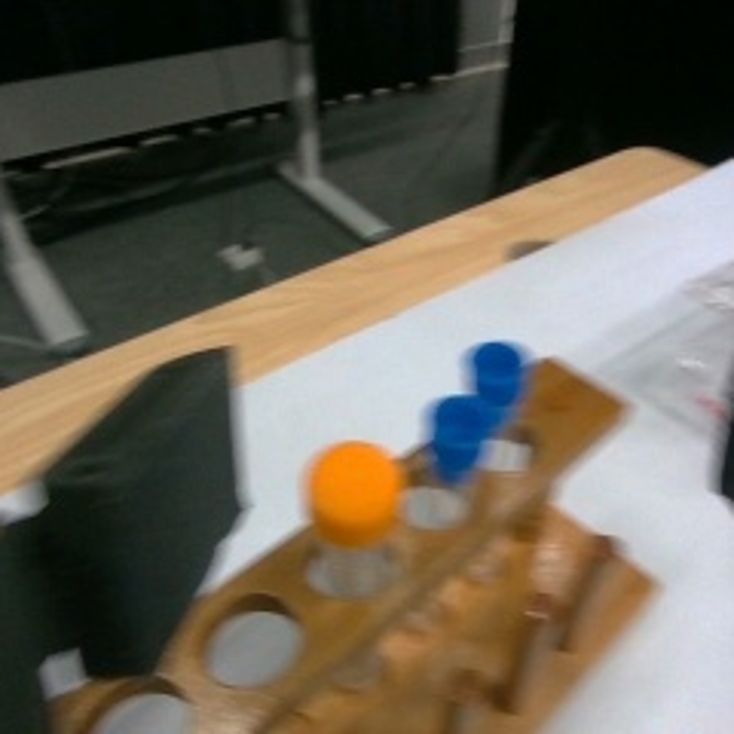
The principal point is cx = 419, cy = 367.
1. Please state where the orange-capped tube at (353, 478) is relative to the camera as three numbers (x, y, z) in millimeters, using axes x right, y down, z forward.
(-14, 23, 138)
